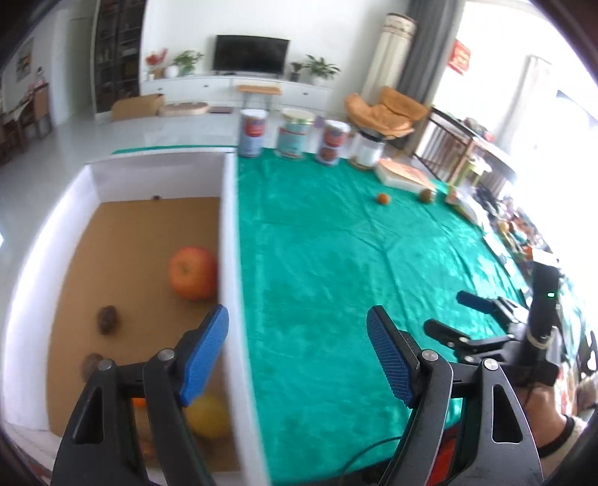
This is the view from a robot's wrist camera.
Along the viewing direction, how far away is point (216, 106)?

2264 millimeters

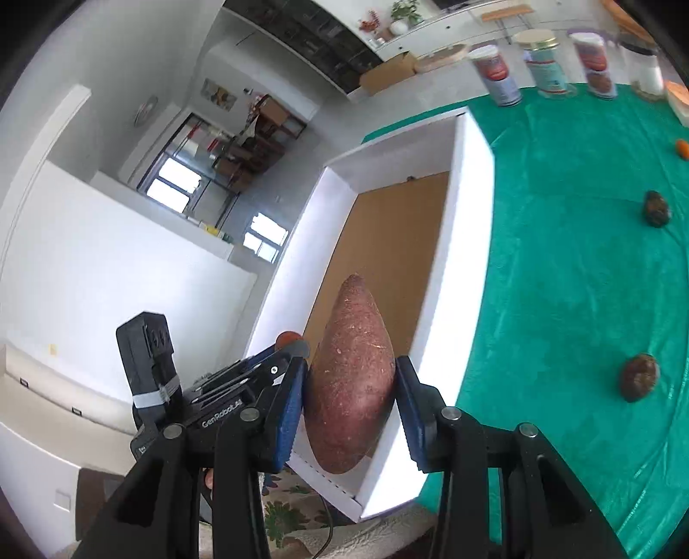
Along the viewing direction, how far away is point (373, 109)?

2147 millimeters

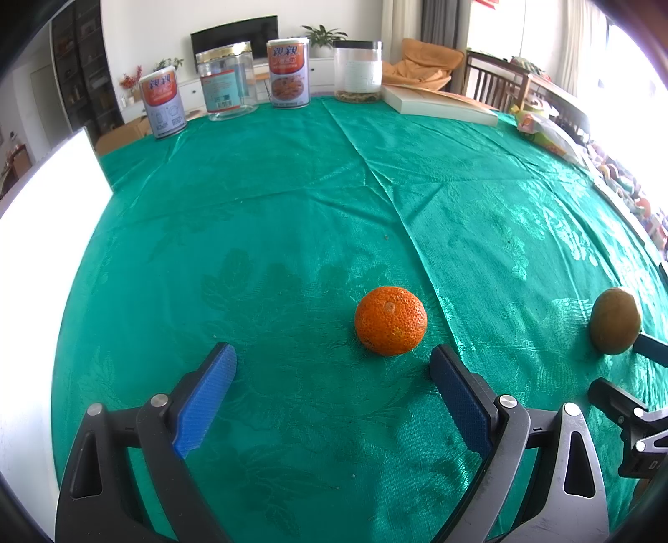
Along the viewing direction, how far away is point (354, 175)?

206 millimeters

